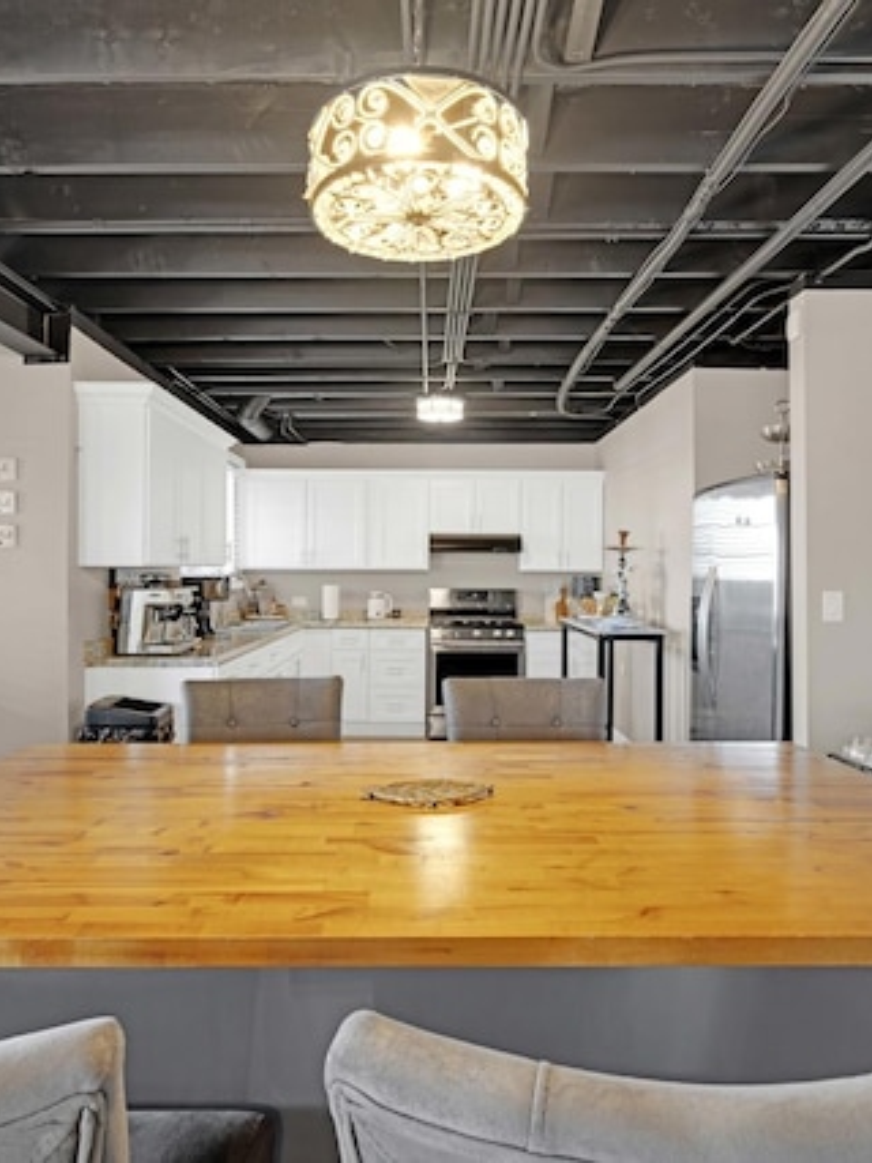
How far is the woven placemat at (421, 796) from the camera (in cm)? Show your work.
Opposite edges: (365, 794), (492, 794)
Actual size ≈ 26.2 cm
Size in pixels = 492 − 365 = 127 px
Focal length ≈ 880 px
Distance from the camera = focal length × actual size ÷ size in pixels = 880 × 26.2 ÷ 127 = 181.5 cm
